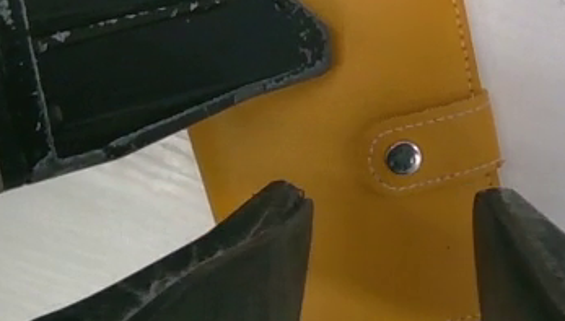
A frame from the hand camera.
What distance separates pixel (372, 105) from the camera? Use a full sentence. From the lens, pixel (372, 105) is about 189 mm away.
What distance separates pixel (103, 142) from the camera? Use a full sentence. From the lens, pixel (103, 142) is about 141 mm away.
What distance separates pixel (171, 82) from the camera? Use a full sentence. From the lens, pixel (171, 82) is about 155 mm away.
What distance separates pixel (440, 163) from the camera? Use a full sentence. From the lens, pixel (440, 163) is about 187 mm away.
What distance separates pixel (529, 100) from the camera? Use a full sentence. From the lens, pixel (529, 100) is about 198 mm away.
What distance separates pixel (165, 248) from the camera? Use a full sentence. From the lens, pixel (165, 248) is about 223 mm away.
